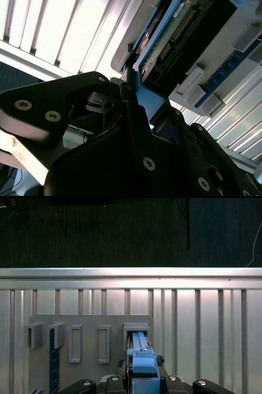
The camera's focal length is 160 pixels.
d(pixel (42, 354), the disk at (140, 354)) ... 209mm.
pixel (139, 272) z distance from camera ... 275mm.
viewer distance to pixel (145, 229) ... 1061mm.
nearer of the disk at (140, 354) and the blue memory stick at (52, 362) ... The disk.
pixel (186, 263) behind pixel (42, 354) (depth) ... 794mm.
